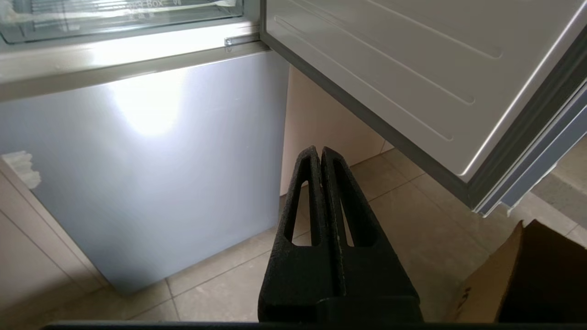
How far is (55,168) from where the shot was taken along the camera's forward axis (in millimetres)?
618

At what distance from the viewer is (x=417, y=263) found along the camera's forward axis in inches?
48.95

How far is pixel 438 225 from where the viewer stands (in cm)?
138.2

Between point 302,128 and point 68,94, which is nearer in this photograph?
point 68,94

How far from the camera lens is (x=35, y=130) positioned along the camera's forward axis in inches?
21.87

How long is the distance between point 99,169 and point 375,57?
63.4 centimetres

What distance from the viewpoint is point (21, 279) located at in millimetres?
866

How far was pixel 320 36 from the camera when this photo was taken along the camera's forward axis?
0.512m

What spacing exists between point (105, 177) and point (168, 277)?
57.7cm

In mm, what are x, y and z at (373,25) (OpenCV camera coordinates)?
(109, -191, 403)

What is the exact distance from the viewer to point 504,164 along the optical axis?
13.42 inches

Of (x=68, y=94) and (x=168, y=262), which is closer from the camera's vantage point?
(x=68, y=94)

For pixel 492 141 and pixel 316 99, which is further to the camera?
pixel 316 99

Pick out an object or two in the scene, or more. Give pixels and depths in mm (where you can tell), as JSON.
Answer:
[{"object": "cardboard box", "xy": [527, 283]}, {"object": "bottom door panel", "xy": [151, 160], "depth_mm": 732}]

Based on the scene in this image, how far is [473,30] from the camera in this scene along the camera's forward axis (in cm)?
30.6

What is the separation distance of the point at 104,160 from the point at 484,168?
0.725 meters

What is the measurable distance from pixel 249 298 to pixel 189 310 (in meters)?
0.211

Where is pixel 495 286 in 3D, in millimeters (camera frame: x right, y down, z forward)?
(576, 344, 845)
